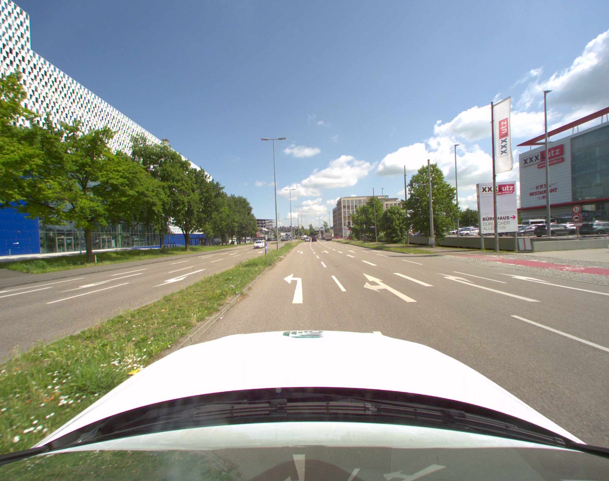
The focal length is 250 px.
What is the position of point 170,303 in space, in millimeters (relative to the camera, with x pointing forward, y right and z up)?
(5554, -3052, -1425)

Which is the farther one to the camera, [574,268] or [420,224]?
[420,224]

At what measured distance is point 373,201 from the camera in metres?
56.6

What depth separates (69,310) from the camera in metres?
5.80

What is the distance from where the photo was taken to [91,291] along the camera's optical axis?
8.53 metres

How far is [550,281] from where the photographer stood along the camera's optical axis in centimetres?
884

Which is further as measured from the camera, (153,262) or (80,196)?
(153,262)

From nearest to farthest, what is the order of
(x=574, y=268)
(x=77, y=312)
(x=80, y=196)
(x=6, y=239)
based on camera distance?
(x=77, y=312), (x=574, y=268), (x=80, y=196), (x=6, y=239)

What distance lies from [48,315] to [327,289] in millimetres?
6850

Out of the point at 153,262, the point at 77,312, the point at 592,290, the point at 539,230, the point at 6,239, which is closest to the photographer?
the point at 77,312

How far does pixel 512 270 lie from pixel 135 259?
3140cm

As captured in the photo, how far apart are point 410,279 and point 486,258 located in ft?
34.5

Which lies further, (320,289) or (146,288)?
(146,288)

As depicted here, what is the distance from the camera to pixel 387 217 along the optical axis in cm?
4302

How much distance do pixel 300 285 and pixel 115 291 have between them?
20.4 ft

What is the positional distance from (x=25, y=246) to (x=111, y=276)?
30.9 metres

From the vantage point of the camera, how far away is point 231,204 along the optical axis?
7426 cm

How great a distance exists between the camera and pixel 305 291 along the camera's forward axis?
23.9 ft

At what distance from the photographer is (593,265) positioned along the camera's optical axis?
1152 centimetres

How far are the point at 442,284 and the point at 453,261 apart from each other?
9.34 metres

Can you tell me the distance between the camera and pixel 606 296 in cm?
656

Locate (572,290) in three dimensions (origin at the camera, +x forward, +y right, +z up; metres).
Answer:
(7.26, 7.72, -1.42)

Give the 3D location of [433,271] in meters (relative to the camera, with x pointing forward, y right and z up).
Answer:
(11.47, 5.92, -1.41)
